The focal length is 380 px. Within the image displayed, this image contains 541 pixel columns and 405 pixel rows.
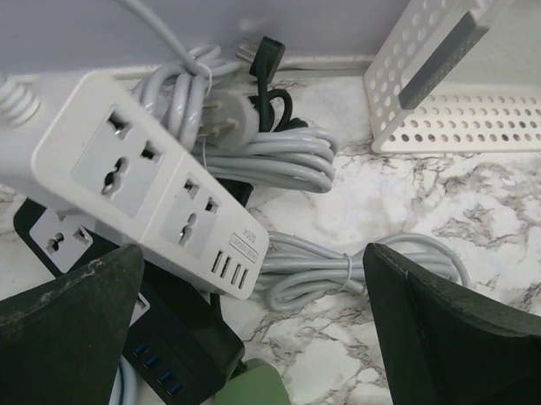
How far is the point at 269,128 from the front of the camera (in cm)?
27.7

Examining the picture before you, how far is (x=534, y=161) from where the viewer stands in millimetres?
394

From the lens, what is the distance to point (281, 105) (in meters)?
0.335

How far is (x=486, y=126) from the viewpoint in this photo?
1.271 feet

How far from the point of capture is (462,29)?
0.227m

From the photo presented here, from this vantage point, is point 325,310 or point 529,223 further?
point 529,223

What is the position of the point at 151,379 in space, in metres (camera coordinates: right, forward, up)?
(-0.070, 0.222, -0.105)

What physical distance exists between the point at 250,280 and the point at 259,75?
0.163 meters

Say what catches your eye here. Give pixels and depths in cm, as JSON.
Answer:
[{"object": "white power strip", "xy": [135, 184], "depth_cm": 15.0}]

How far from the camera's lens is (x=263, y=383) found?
0.242 metres

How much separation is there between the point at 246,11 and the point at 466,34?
16.1 centimetres

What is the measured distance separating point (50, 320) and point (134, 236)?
70mm

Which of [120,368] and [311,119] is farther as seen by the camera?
[311,119]

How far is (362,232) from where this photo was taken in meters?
0.322

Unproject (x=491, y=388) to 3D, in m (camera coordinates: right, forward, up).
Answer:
(0.040, 0.066, -0.033)

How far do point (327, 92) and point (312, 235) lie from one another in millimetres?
141

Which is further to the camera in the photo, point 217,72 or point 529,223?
point 529,223

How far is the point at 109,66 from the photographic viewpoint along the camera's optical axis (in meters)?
0.313
